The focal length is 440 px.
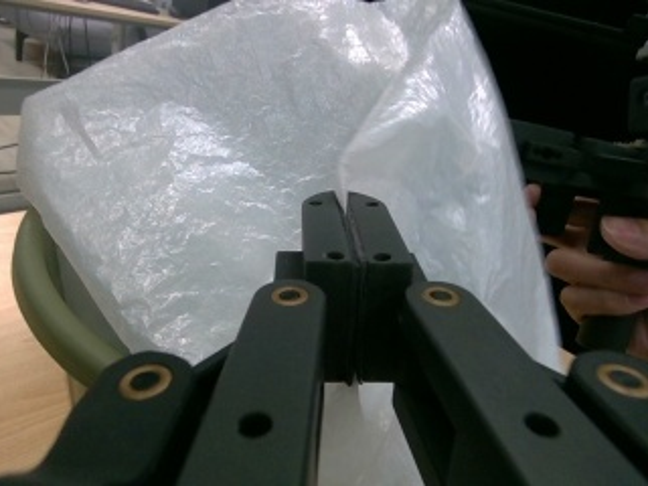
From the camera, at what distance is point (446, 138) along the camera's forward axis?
0.474ft

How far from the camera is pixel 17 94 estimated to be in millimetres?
1645

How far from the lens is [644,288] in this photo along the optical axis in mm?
217

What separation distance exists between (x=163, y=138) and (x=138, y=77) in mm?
32

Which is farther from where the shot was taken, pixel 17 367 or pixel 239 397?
pixel 17 367

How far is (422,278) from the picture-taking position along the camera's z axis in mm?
90

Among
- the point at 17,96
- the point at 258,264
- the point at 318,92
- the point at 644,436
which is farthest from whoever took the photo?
the point at 17,96

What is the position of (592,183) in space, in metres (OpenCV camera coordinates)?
(0.127, -0.028, 0.209)

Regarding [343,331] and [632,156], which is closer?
[343,331]

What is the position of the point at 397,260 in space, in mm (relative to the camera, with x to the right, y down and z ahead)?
(14, 3, 86)

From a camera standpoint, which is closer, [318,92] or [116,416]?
[116,416]

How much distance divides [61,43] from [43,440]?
10.300 feet

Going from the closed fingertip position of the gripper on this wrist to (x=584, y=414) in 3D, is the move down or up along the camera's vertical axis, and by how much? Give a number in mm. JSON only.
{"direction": "down", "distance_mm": 27}

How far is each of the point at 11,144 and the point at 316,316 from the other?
2.446 meters

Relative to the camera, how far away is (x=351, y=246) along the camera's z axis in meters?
0.095

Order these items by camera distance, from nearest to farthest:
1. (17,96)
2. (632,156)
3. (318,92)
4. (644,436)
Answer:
(644,436), (318,92), (632,156), (17,96)

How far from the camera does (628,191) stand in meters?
0.203

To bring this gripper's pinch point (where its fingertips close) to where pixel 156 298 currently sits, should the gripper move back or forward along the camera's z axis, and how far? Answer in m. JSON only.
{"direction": "forward", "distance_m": 0.028}

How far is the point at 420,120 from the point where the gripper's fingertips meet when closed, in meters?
0.056

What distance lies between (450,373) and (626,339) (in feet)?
0.752

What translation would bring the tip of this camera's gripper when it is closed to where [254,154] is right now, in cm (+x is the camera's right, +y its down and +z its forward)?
(-2.8, -2.8, 5.3)

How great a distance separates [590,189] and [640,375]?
178 millimetres

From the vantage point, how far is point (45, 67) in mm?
2917

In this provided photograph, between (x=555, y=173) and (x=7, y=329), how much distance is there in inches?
16.30

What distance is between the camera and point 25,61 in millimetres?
3065

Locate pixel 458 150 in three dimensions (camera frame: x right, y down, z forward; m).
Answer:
(0.044, -0.030, 0.146)

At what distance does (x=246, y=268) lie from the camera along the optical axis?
14.1 centimetres
